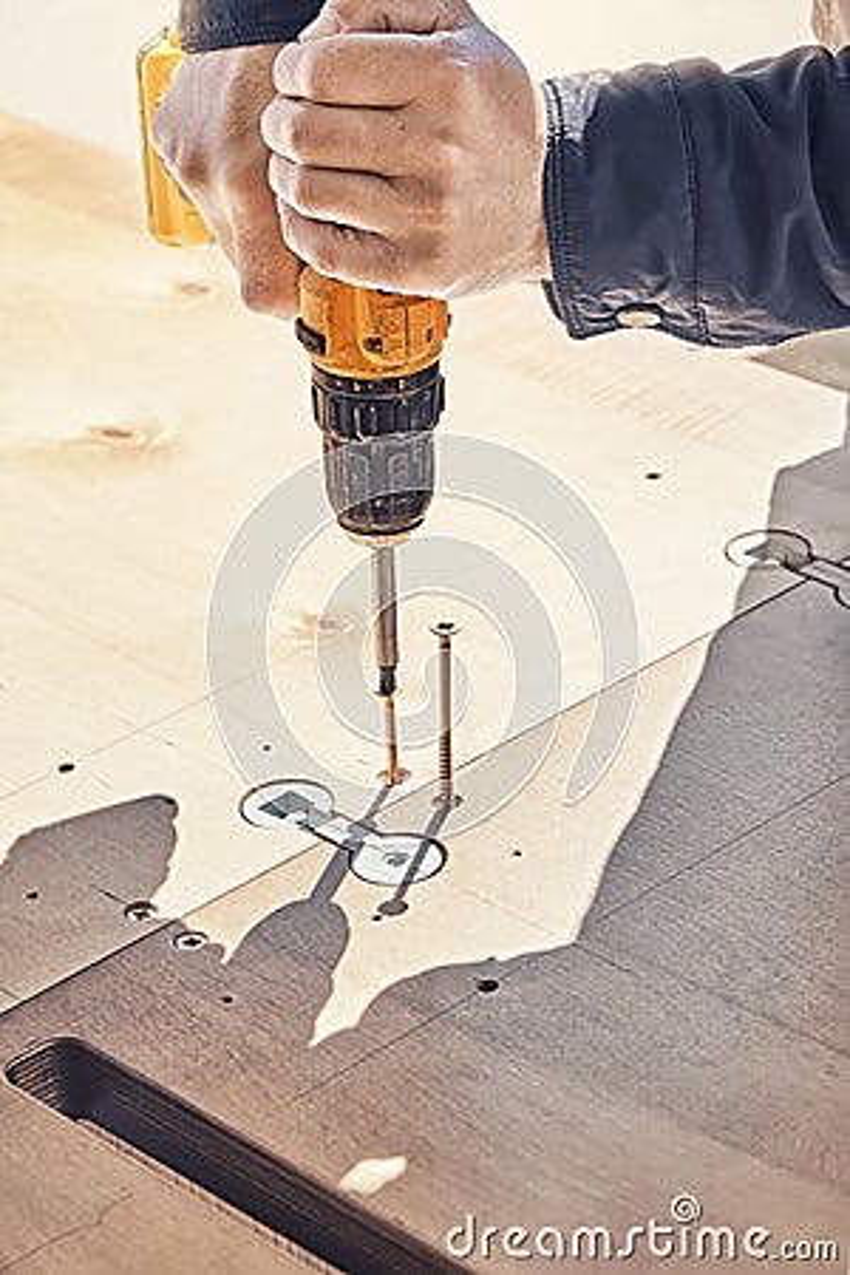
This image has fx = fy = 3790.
The actual length of the long screw at (446, 718) is close to 0.08 m.
Relative to the camera, the long screw at (446, 718) sits at a depth of 1.61 m.
In camera coordinates, the sleeve cuff at (621, 208) has a depth of 1.42 m.
